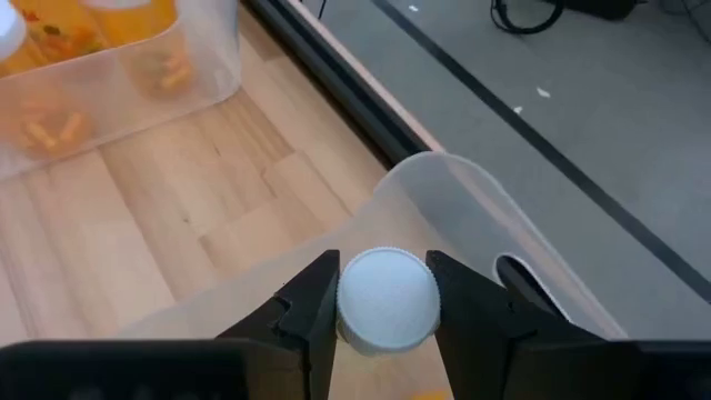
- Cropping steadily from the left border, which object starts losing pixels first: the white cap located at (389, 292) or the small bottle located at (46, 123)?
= the small bottle
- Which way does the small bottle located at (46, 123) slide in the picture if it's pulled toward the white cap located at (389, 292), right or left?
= right
